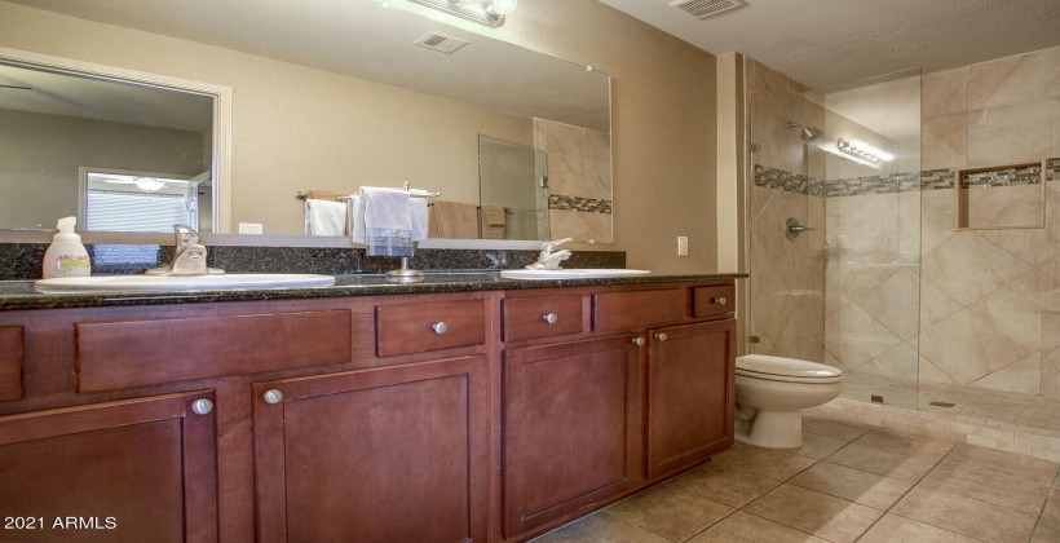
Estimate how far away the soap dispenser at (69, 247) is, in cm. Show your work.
Edges: (67, 216), (67, 277)
Actual span ≈ 13.9 cm
Apparent span = 277 - 216 = 61 px
Focal length ≈ 550 px
Depth = focal length × actual span / apparent span = 550 × 13.9 / 61 = 125.3 cm
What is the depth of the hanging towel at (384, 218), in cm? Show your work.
Edges: (384, 187), (384, 257)
Actual span ≈ 21.2 cm
Apparent span = 257 - 187 = 70 px
Depth = focal length × actual span / apparent span = 550 × 21.2 / 70 = 166.6 cm
